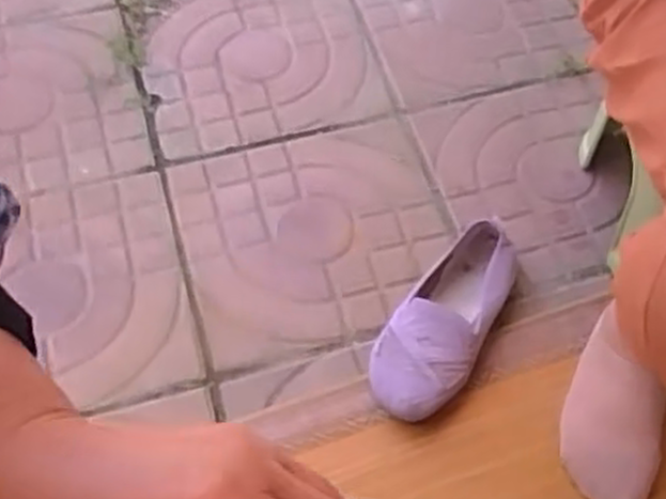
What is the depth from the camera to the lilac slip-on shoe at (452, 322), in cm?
91.3
